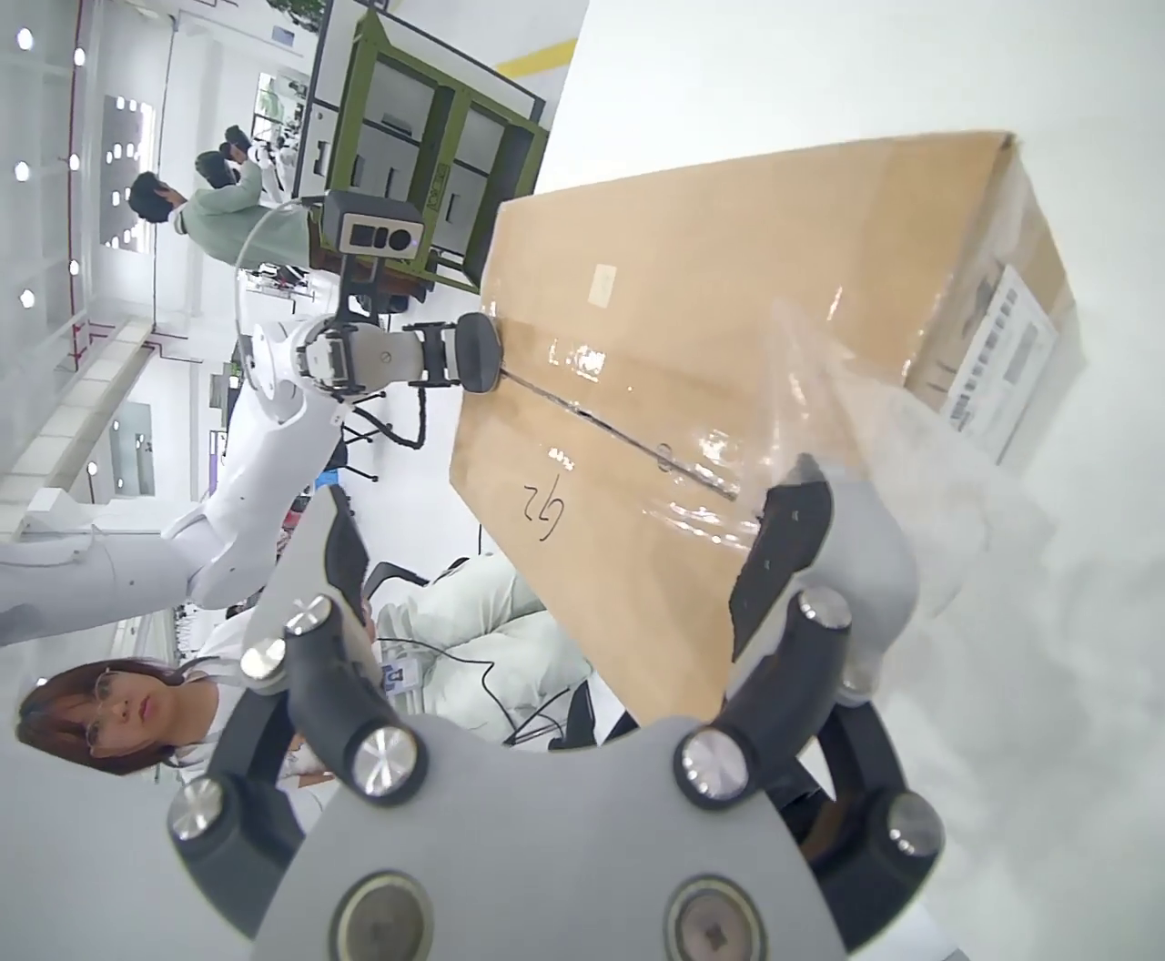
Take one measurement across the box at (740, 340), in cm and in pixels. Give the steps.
Real size ~ 28.5 cm
Opposite edges: (507, 554), (966, 134)
Size in pixels = sqrt((966 - 507)**2 + (554 - 134)**2) = 622 px
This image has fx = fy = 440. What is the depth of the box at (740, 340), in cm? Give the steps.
Distance = focal length * real size / size in pixels = 440 * 28.5 / 622 = 20.2 cm
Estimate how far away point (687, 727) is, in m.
0.059
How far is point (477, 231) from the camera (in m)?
1.902
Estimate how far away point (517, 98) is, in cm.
164.0
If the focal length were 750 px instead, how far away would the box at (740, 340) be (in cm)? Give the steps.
Distance = focal length * real size / size in pixels = 750 * 28.5 / 622 = 34.4 cm
